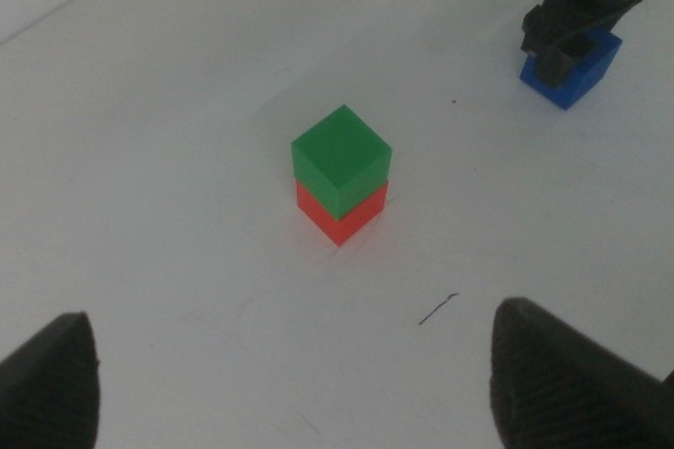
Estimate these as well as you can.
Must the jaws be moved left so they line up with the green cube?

no

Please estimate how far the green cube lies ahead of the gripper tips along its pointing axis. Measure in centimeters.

30.5

